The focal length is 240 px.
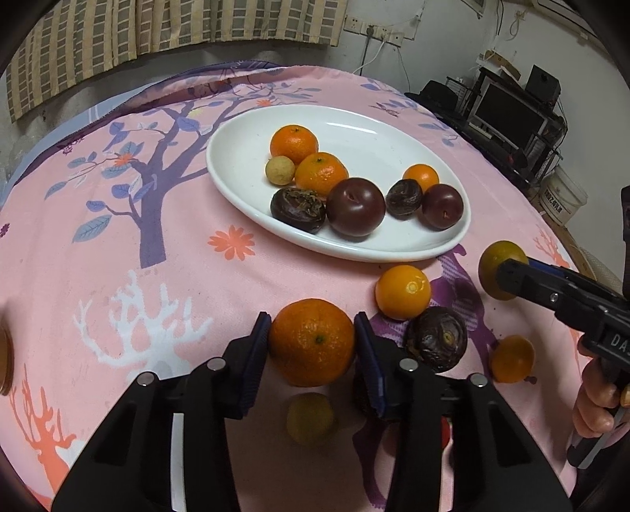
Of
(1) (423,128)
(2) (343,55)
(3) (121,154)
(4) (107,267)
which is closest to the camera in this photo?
(4) (107,267)

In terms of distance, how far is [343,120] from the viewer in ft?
0.933

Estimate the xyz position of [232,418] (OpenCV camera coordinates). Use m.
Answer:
(-0.026, 0.052, 0.064)

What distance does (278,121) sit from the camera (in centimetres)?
25.6

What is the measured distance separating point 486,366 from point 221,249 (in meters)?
0.215

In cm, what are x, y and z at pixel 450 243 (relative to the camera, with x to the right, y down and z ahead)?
(9.9, -1.1, 15.1)

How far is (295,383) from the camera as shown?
105 millimetres

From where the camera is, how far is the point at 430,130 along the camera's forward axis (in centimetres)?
37.9

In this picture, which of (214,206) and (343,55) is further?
(343,55)

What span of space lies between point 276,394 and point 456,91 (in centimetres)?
160.4

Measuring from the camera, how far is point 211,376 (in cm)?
6.9

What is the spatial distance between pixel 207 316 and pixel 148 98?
0.409 meters

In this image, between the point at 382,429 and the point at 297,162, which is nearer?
the point at 382,429

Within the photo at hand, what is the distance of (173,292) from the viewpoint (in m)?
0.134

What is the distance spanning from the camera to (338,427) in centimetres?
10.6

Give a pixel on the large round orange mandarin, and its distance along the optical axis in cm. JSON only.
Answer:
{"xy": [312, 342], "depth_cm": 9.9}

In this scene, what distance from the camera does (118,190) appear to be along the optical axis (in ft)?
0.579

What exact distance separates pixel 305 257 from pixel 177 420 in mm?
130
